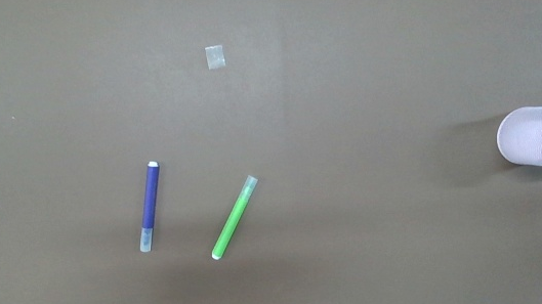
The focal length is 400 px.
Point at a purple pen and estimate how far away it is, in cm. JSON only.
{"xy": [154, 167], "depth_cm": 56.3}
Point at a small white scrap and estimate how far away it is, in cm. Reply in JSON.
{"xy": [215, 51], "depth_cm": 54.9}
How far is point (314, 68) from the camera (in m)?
0.549
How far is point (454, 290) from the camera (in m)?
0.585
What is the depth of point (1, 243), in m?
0.588
